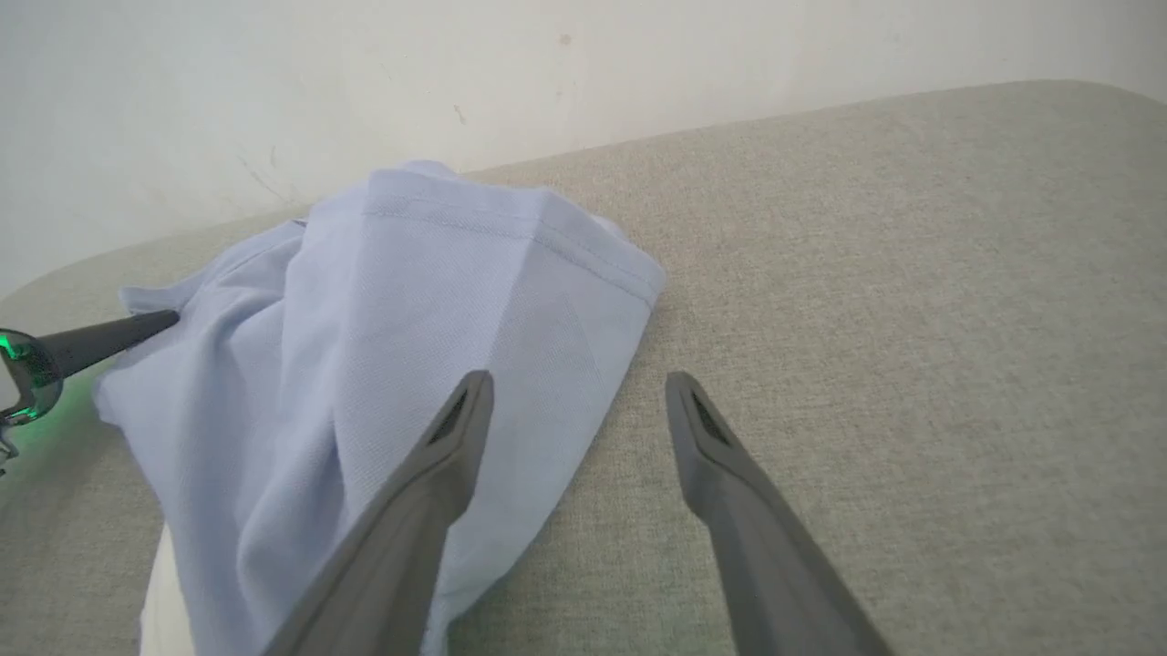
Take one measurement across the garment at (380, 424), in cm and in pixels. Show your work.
Physical size ~ 18.8 cm
Edges: (169, 524), (656, 296)
Size in pixels = sqrt((656 - 169)**2 + (524 - 296)**2) = 538 px
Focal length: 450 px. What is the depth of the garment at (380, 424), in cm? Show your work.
Depth = focal length * physical size / size in pixels = 450 * 18.8 / 538 = 15.7 cm
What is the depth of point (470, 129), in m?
0.49
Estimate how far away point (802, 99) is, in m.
0.47
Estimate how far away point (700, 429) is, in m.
0.09
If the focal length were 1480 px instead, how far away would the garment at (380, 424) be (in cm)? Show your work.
Depth = focal length * physical size / size in pixels = 1480 * 18.8 / 538 = 51.7 cm
